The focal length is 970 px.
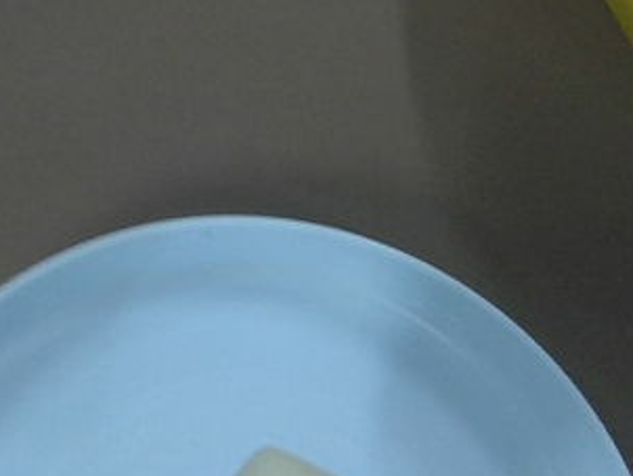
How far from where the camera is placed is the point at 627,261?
0.814 ft

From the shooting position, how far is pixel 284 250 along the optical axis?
22.3 centimetres

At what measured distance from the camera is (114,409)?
0.230 m

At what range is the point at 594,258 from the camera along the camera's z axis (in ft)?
0.811

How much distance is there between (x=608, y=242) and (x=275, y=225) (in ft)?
0.280

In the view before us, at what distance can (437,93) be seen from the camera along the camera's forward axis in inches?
9.60

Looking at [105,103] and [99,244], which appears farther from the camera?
[105,103]

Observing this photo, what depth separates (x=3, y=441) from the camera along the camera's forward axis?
8.87 inches

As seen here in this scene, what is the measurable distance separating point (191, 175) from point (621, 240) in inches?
4.17

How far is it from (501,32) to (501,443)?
0.325 ft

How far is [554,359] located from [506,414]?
0.87 inches

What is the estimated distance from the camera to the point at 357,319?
233 mm

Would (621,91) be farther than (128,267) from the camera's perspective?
Yes

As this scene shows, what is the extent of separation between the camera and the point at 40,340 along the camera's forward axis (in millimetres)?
224

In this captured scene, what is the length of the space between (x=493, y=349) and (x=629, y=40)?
85 millimetres

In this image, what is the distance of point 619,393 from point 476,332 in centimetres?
4.5

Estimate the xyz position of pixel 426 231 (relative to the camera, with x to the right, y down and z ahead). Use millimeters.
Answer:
(27, -2, 243)

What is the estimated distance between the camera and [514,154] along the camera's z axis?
246 millimetres

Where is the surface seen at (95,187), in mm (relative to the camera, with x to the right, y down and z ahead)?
(-54, -12, 234)

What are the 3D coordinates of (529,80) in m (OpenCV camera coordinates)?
(0.052, -0.039, 0.246)
